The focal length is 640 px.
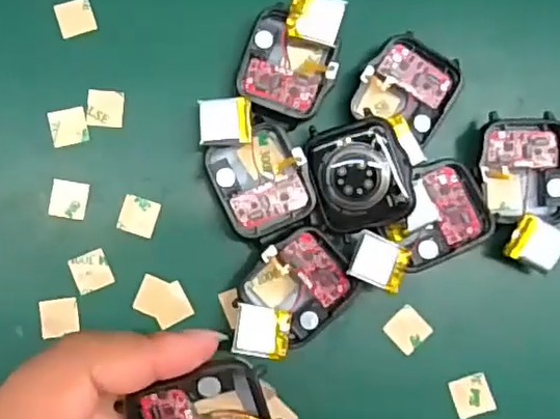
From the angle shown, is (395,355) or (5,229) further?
(395,355)

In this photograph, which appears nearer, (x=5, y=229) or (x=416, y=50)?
(x=5, y=229)

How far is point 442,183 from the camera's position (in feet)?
0.907

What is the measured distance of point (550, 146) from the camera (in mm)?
288

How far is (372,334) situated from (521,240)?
7.0cm

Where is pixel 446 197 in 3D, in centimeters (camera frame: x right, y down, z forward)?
(6.5, -0.5, 27.7)

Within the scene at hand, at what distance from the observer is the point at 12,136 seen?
0.253 meters

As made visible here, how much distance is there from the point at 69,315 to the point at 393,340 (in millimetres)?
134

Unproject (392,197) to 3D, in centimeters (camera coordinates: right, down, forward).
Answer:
(4.2, -0.5, 26.2)

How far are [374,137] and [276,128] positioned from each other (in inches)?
1.54

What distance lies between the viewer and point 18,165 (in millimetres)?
253

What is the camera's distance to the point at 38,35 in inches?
10.15

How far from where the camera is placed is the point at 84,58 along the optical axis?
26.2 centimetres

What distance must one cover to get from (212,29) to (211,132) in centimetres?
4.9

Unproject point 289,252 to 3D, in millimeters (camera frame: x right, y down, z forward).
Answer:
(2, 17, 263)

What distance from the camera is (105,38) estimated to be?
26.4 cm

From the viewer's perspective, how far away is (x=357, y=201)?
26.3 cm

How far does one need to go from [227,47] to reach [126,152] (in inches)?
2.47

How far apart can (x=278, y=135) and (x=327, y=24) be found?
49 millimetres

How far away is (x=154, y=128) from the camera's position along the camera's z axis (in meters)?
0.265
